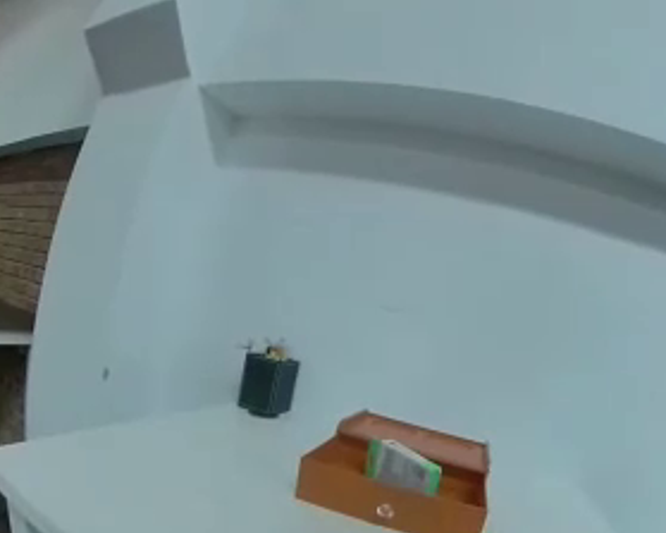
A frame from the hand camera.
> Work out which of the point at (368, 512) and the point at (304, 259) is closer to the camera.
The point at (368, 512) is closer to the camera.
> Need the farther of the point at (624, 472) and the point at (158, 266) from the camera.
Probably the point at (158, 266).
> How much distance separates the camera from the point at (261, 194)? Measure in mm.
Looks like 1071 mm.
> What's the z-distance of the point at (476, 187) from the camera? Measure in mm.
That's 846 mm.
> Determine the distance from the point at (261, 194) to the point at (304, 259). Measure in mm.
Somewhere around 246 mm.
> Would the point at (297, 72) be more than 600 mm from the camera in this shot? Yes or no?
yes
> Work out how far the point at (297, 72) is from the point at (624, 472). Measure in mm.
Best guess: 1231 mm.
